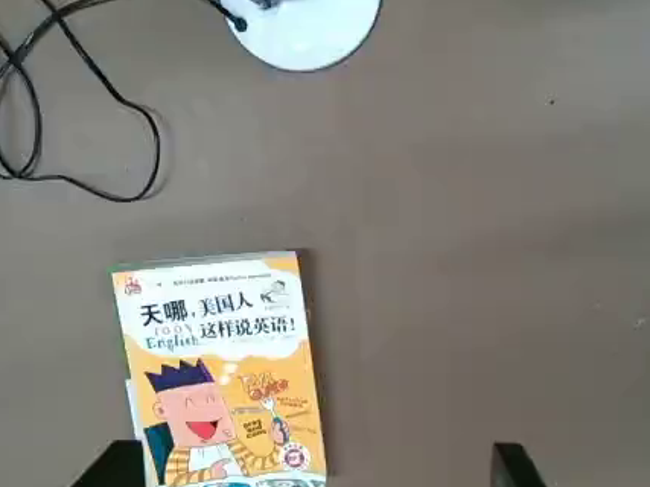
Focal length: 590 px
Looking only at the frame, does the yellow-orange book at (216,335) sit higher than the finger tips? yes
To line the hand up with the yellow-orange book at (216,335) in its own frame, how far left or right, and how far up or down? 5.0in left, 2.8in down
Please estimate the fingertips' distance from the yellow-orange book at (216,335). 16.6in
